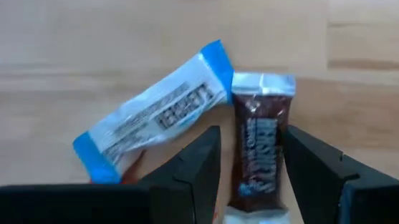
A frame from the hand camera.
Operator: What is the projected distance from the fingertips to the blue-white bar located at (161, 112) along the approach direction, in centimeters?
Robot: 1.4 centimeters
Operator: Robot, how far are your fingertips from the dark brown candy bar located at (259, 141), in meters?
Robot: 0.004 meters
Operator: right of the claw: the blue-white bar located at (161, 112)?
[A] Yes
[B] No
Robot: [B] No
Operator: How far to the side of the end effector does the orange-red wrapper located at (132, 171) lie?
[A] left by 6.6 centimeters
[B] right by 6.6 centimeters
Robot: [A] left by 6.6 centimeters
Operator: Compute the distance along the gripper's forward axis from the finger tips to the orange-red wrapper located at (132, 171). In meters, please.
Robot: 0.010 meters
